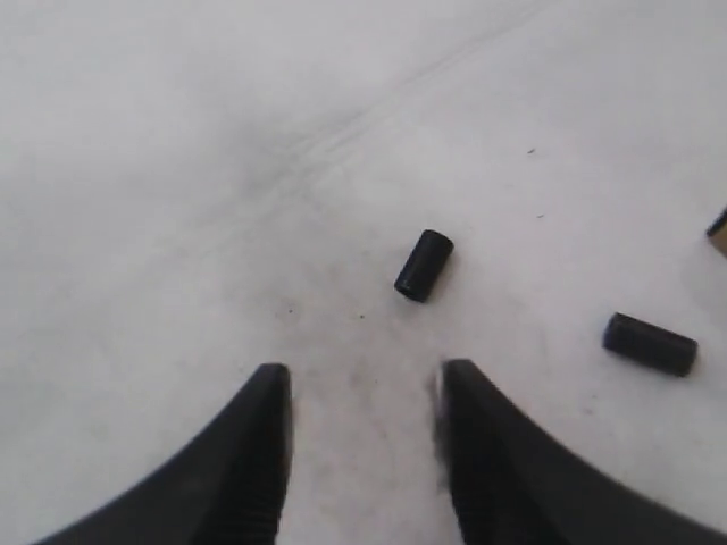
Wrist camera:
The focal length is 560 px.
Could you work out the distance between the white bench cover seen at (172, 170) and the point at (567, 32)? 10.1 inches
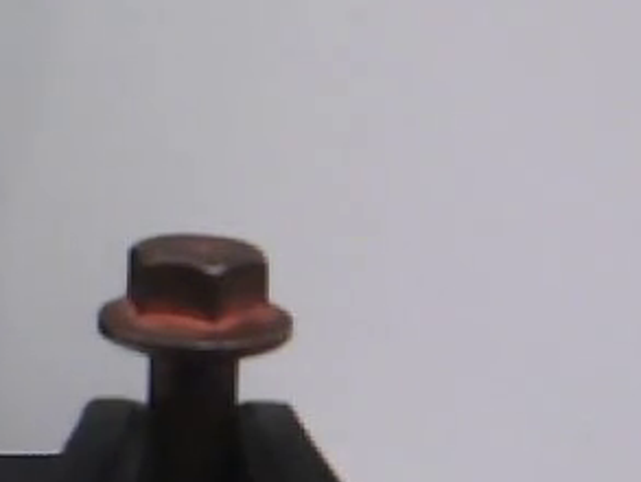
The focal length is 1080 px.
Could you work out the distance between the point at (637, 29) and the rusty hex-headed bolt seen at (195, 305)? 28.5 inches
